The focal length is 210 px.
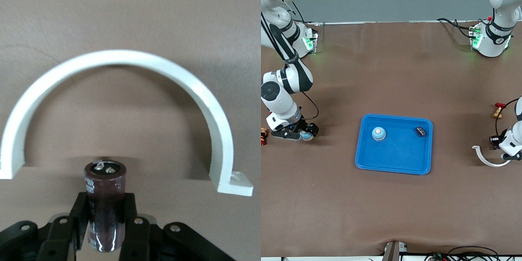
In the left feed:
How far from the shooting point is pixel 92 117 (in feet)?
0.518

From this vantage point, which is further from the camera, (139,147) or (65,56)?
(139,147)

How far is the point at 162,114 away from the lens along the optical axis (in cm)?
16.1

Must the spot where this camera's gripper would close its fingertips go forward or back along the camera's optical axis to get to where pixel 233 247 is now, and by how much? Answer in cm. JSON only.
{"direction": "forward", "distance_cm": 3.9}

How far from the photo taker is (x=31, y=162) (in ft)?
0.542

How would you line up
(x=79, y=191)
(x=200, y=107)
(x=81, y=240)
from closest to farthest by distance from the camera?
1. (x=81, y=240)
2. (x=200, y=107)
3. (x=79, y=191)

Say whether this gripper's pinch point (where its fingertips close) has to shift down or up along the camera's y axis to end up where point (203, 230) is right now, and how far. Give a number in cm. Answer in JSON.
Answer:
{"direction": "down", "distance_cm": 2.7}

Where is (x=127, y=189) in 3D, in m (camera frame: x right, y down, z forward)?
(-0.003, 0.050, 0.177)

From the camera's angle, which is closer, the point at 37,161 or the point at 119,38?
the point at 119,38

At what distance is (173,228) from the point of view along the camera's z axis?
0.110 meters

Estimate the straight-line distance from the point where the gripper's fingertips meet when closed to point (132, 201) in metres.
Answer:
0.030

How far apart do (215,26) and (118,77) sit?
7.4 cm

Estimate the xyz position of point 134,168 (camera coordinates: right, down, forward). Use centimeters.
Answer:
(0.3, 3.1, 17.2)

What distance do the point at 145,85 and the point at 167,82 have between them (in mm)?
16

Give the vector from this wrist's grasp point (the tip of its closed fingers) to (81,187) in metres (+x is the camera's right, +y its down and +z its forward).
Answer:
(-0.022, -0.016, 0.012)

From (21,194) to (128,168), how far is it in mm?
94

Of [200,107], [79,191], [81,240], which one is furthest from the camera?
[79,191]

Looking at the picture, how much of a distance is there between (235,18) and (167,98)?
6.9cm

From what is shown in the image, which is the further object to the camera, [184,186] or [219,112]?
[184,186]

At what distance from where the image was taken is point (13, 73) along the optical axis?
0.476ft

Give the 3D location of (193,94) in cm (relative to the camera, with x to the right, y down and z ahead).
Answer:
(4.1, -2.4, 14.1)

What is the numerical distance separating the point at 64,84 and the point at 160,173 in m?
0.103

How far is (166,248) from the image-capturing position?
10.6cm

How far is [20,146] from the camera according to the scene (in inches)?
6.01

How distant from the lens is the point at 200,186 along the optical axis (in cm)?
18.1

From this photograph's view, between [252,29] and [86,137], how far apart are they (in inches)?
5.50

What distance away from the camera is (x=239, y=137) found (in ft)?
0.559
